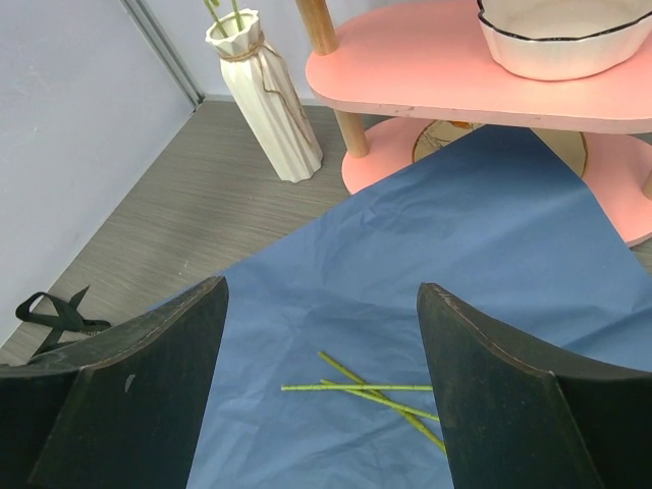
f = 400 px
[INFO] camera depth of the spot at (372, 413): 40.7 centimeters
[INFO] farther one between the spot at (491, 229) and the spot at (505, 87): the spot at (491, 229)
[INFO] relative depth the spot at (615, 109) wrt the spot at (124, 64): -47.3 centimeters
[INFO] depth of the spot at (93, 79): 72.3 centimeters
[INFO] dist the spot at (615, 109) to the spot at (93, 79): 79.9 centimeters
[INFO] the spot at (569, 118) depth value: 30.6 centimeters
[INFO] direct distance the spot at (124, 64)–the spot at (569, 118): 78.2 centimeters
